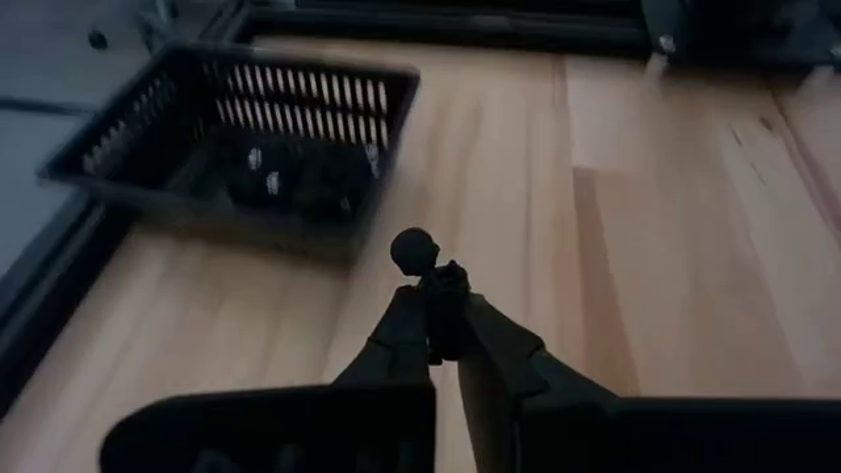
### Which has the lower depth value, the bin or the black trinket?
the black trinket

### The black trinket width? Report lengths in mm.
11 millimetres

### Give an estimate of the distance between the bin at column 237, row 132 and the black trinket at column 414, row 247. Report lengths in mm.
221 millimetres

